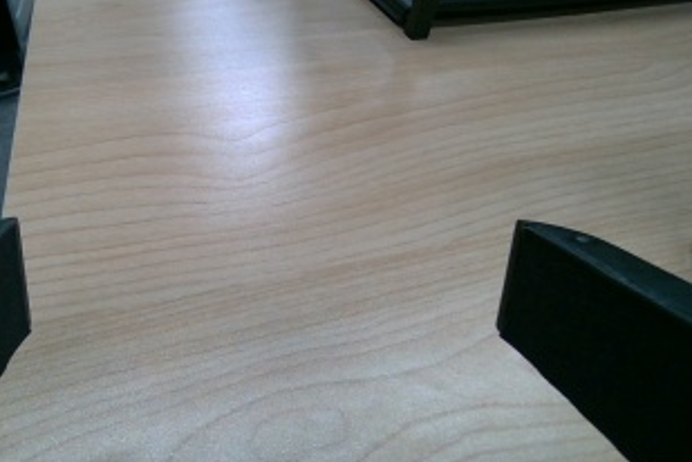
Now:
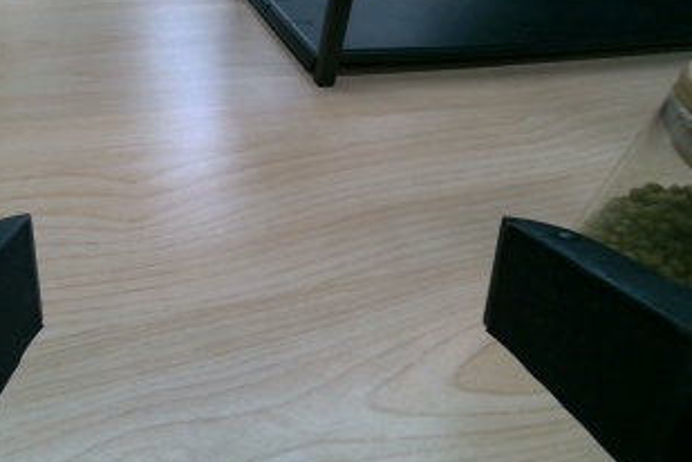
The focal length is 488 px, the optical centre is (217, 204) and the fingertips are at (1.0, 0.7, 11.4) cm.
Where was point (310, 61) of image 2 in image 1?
[400, 13]
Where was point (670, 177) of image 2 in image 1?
out of view
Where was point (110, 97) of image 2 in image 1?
[193, 56]
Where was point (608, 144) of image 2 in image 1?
out of view
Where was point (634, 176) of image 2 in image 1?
out of view
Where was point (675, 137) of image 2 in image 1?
out of view
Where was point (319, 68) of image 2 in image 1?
[411, 20]
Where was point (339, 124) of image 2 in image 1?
[440, 77]
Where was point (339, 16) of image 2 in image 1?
out of view
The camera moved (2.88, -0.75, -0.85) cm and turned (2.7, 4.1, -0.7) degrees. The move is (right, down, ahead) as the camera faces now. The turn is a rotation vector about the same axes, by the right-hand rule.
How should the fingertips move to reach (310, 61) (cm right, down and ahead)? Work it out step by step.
Same point in image 1: (400, 13)
Lens distortion: small
Corrected for the turn = (400, 13) rotated by (-2.7, -4.1, 0.7) degrees = (361, 45)
Shift in x = 361 - 310 = 51 px
Pixels from centre = 361 - 217 = 144 px
Depth = (focal length * move right - pixels from centre * move ahead) / shift = (488 * 2.88 - 144 * (-0.85)) / 51 = (1405.44 - (-122.4)) / 51 = 1527.84 / 51 = 30.0 cm
Right of the camera = (x - centre x) * depth / focal length = (310 - 217) * 30.0 / 488 = 5.7 cm
Down from the camera = (y - centre y) * depth / focal length = (61 - 204) * 30.0 / 488 = -8.8 cm
Offset = (right, down, depth) - fingertips = (5.7, -8.8, 30.0) - (1.0, 0.7, 11.4) = (4.7, -9.5, 18.6) cm
Between the fingers? no
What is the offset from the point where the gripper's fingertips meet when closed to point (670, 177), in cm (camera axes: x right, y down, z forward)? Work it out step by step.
Same point in image 1: out of view, so can't triangulate
Estimated depth ~ 12.6 cm
Right of the camera = (x - centre x) * depth / focal length = (670 - 217) * 12.6 / 488 = 11.7 cm
Down from the camera = (y - centre y) * depth / focal length = (177 - 204) * 12.6 / 488 = -0.7 cm
Offset = (right, down, depth) - fingertips = (11.7, -0.7, 12.6) - (1.0, 0.7, 11.4) = (10.7, -1.4, 1.2) cm
Between the fingers? no
